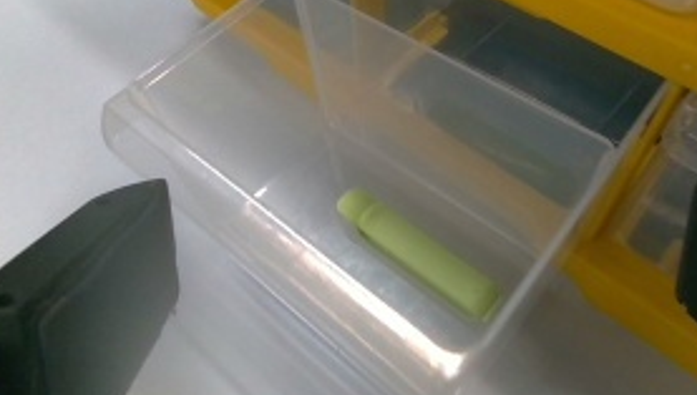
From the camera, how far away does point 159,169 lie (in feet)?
0.476

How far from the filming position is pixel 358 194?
20.5cm

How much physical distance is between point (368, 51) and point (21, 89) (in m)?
0.223

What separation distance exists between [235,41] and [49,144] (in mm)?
157

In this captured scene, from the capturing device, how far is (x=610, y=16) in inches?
5.24

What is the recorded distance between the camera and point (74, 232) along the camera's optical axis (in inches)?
3.01

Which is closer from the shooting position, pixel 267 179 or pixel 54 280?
pixel 54 280

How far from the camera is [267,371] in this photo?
21.1cm

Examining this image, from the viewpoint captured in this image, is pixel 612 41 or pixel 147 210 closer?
pixel 147 210

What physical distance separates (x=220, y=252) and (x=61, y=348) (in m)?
0.176

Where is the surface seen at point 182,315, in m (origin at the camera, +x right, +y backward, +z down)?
(-0.066, -0.225, 0.047)

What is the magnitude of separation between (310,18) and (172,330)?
13.2 centimetres

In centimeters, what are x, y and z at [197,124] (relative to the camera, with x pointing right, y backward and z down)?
(-4.8, -17.6, -2.3)

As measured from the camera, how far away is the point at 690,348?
18.4 centimetres

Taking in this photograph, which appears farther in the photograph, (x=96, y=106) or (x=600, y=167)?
(x=96, y=106)

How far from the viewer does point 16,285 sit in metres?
0.065

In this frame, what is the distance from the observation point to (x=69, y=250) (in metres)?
0.072

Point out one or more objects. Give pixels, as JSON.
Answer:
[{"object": "pulled-out clear drawer", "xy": [348, 230]}]
